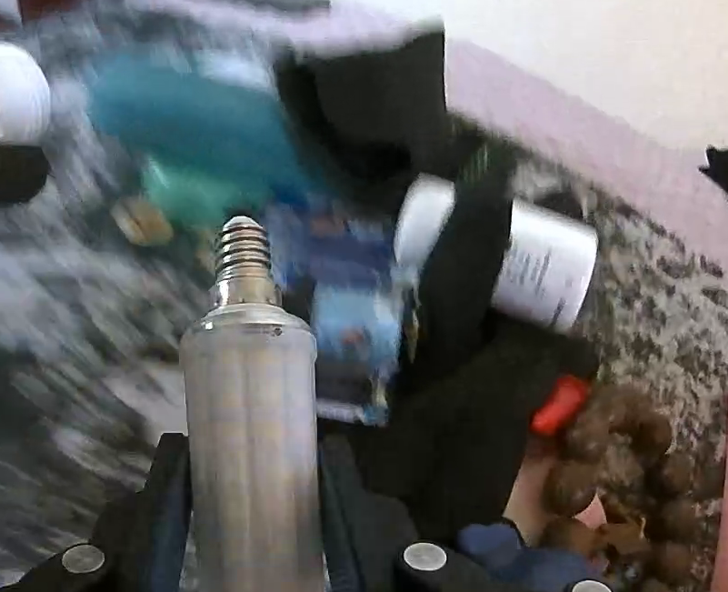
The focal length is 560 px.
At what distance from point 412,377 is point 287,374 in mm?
109

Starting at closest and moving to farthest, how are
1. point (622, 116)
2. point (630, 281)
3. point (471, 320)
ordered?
point (471, 320) → point (630, 281) → point (622, 116)

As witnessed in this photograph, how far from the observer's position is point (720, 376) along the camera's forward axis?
273mm

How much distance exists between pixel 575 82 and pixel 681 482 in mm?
500

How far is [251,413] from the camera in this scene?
0.350ft

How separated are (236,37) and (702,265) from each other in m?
0.42

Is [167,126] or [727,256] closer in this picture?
[167,126]

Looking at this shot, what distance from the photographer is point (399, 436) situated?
0.20 meters

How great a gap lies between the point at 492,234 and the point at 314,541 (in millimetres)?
132

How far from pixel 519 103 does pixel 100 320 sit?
386mm

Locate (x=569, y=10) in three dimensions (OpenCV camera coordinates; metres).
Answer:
(0.242, -0.312, 0.536)

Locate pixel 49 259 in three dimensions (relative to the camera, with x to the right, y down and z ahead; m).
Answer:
(-0.149, -0.019, 0.237)

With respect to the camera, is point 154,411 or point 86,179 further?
point 86,179

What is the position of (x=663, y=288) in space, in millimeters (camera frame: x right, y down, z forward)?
(188, -6, 312)

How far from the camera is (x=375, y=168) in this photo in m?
0.24

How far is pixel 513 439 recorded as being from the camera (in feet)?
0.63

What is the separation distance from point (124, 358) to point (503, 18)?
0.58 metres

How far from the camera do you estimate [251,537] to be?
10.1 cm

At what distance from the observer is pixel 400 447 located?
0.639 ft

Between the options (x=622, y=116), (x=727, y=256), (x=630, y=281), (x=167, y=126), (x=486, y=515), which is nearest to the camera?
(x=486, y=515)

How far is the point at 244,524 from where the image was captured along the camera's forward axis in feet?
0.33

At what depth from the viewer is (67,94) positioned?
1.135 ft

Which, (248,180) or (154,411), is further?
(248,180)
